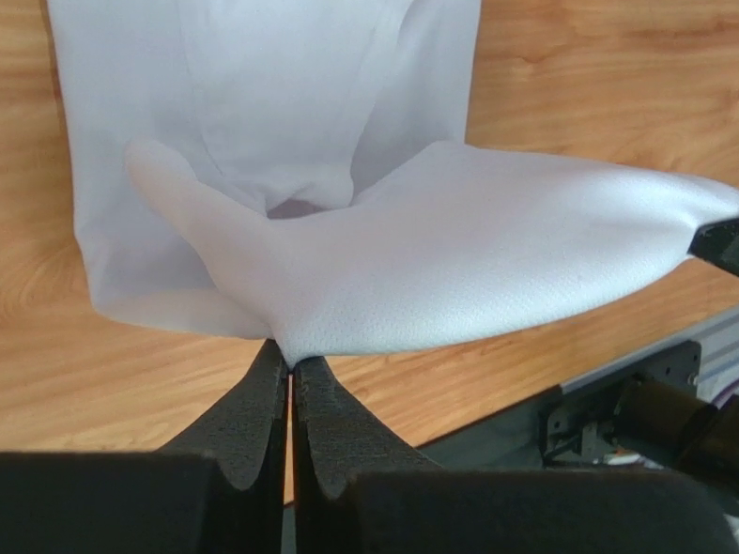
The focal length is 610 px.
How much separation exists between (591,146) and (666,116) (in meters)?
0.087

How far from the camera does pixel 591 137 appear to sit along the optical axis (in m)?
0.457

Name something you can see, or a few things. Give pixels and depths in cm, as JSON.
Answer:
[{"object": "shirt", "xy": [278, 51], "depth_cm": 30.1}]

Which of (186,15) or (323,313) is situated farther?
(186,15)

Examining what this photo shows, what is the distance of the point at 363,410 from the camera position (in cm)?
9.6

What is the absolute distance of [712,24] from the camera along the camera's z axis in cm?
50.3

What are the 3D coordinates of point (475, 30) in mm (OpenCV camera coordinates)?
(62, -146, 369)

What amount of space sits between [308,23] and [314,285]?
0.213m

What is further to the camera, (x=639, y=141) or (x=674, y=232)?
(x=639, y=141)

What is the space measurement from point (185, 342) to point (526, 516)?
30.4cm

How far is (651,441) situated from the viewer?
503 mm

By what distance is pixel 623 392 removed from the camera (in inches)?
20.93

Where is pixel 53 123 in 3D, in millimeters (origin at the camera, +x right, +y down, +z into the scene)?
(-141, -68, 254)

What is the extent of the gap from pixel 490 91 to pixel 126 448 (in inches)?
11.94

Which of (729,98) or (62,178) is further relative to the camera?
(729,98)

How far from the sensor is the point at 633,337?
0.548 metres

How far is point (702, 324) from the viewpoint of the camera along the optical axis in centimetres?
60.6

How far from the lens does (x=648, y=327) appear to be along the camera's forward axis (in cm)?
55.7
